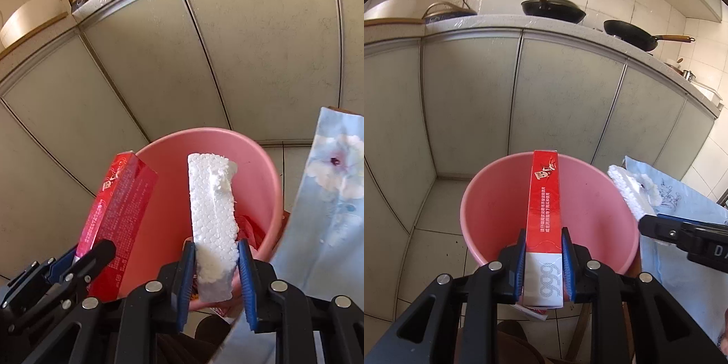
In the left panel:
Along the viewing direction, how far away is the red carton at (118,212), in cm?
17.6 cm

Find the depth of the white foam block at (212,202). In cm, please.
13.1 cm

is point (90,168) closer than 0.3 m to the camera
no

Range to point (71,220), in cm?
58.9 cm

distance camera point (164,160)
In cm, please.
30.9 cm

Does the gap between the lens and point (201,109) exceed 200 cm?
no

